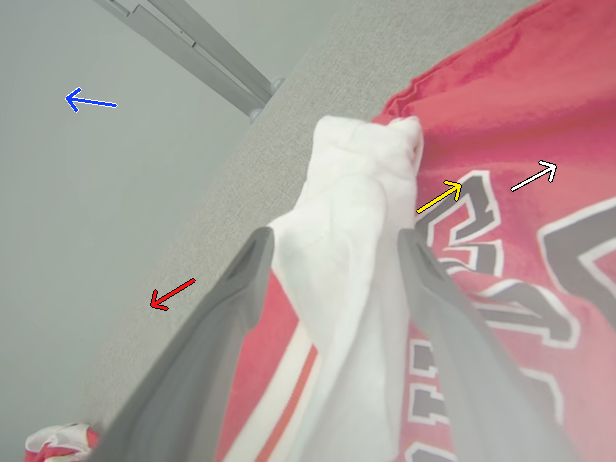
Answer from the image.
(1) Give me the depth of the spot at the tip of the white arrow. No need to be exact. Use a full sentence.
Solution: From the lens, the spot at the tip of the white arrow is about 10 cm away.
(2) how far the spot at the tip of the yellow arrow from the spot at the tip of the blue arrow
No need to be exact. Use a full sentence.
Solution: Between the spot at the tip of the yellow arrow and the spot at the tip of the blue arrow, the distance is 56 cm.
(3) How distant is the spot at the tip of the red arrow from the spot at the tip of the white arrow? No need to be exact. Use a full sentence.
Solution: The vector from the spot at the tip of the white arrow to the spot at the tip of the red arrow has a length of 30 cm.
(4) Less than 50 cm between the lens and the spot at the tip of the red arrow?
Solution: Yes.
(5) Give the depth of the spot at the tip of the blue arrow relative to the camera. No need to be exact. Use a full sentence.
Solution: Measured from the camera, the spot at the tip of the blue arrow is 45 cm away.
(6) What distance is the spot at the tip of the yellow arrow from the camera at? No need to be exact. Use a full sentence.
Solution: The depth of the spot at the tip of the yellow arrow is 12 cm.
